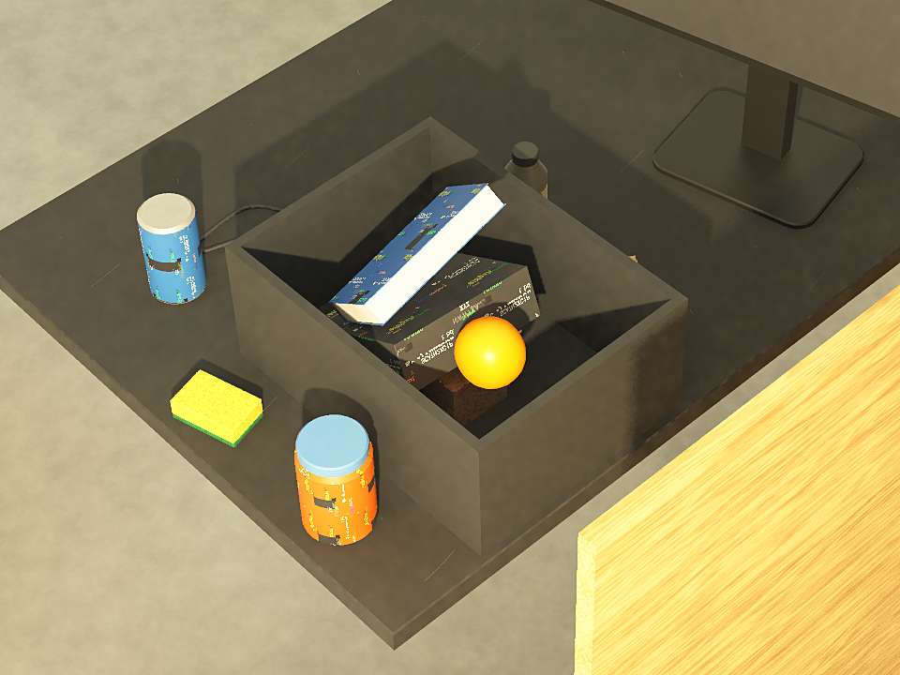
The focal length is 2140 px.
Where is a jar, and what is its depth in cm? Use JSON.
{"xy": [336, 480], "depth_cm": 215.7}
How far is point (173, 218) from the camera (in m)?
2.40
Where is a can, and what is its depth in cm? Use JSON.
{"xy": [172, 247], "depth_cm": 241.0}
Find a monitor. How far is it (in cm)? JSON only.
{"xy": [762, 126], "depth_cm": 258.5}
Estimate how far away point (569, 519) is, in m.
3.35
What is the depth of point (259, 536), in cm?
334.3
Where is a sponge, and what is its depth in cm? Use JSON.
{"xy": [217, 408], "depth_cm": 233.5}
